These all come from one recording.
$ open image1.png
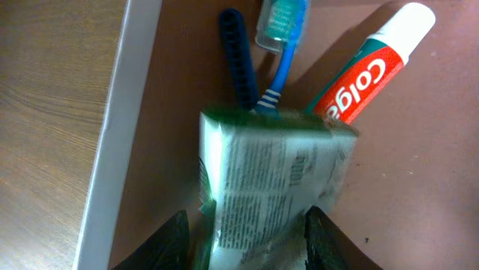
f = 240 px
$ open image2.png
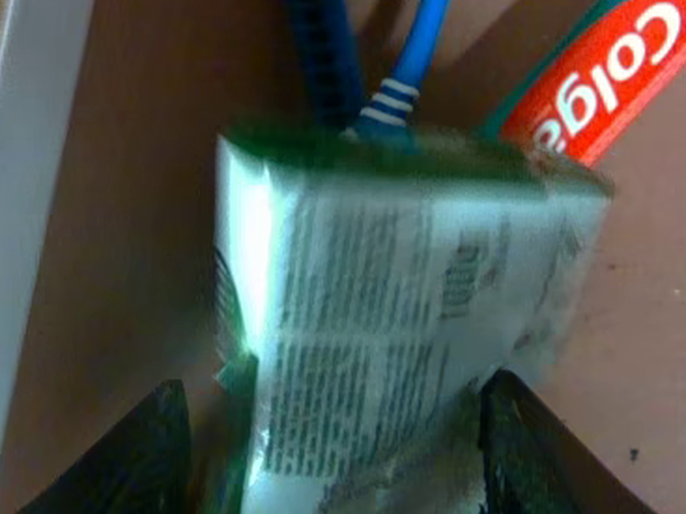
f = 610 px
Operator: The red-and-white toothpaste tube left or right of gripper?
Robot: right
